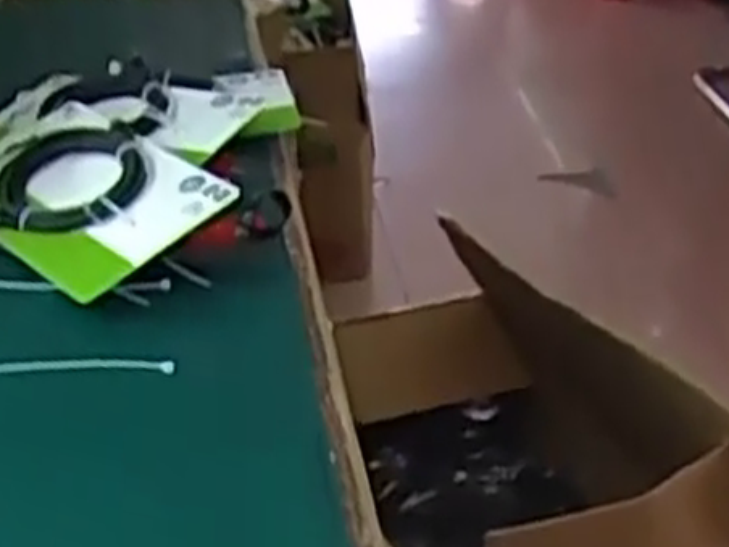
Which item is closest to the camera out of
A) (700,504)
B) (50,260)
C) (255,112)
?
(50,260)

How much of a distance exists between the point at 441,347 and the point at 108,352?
998 mm

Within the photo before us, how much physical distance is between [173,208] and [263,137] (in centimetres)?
14.7

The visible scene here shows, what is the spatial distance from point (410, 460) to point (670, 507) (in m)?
0.469

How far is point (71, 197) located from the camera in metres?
0.649

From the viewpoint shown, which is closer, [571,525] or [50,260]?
[50,260]

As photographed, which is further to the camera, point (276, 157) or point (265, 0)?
point (265, 0)

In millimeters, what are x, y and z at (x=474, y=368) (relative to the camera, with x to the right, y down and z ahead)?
(144, 124, 1565)

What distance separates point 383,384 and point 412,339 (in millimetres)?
77

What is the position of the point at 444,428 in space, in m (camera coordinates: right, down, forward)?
(0.097, 0.189, 1.469)

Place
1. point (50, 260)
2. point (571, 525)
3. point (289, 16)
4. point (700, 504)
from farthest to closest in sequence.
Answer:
point (289, 16) → point (700, 504) → point (571, 525) → point (50, 260)

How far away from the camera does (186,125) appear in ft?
2.361

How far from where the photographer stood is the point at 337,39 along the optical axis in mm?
1883

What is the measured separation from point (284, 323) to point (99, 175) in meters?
0.136

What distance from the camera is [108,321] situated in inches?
23.33

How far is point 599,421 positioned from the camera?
4.291ft

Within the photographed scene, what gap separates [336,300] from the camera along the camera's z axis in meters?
2.059

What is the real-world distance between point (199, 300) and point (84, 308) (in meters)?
0.055

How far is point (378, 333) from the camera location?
1.507 meters

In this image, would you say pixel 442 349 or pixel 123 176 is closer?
pixel 123 176

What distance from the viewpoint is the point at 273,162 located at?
0.763 m

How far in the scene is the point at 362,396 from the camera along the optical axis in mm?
1554

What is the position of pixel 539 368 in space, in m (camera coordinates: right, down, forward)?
(0.194, 0.106, 1.328)
